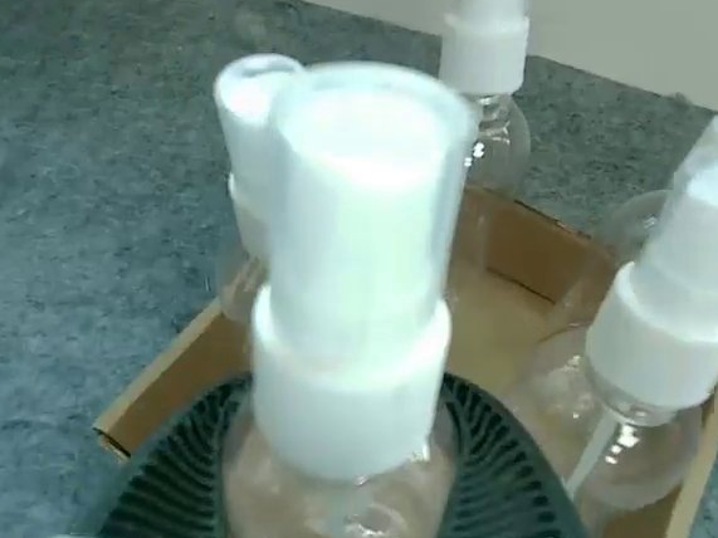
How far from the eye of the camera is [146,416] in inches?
6.93

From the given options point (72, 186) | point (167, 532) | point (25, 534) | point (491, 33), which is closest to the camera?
point (167, 532)

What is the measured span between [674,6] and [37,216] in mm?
316

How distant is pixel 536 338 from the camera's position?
22.6cm

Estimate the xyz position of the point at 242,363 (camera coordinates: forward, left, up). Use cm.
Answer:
(20.8, 4.3, -3.5)

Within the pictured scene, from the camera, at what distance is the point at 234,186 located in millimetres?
114

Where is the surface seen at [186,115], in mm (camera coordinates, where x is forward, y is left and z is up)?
(295, 89, 79)

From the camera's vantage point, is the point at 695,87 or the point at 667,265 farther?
the point at 695,87

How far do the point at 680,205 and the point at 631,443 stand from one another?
0.050m

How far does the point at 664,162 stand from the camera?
279mm

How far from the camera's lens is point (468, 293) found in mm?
237

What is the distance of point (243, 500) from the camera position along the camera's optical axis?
0.088 m

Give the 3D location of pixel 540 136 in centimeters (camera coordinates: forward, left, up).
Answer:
(28.9, -9.2, 6.8)

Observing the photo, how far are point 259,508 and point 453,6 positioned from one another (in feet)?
0.401

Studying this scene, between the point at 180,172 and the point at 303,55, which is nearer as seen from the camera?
the point at 180,172

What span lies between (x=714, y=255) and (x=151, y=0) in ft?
1.171

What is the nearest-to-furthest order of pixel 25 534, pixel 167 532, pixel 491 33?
pixel 167 532
pixel 491 33
pixel 25 534

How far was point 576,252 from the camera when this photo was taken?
0.209 metres

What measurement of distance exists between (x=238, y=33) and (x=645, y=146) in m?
0.232

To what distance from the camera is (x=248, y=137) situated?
0.328 feet

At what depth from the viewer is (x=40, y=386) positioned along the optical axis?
21.4cm

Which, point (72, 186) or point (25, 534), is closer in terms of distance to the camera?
point (25, 534)

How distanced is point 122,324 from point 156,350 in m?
0.019
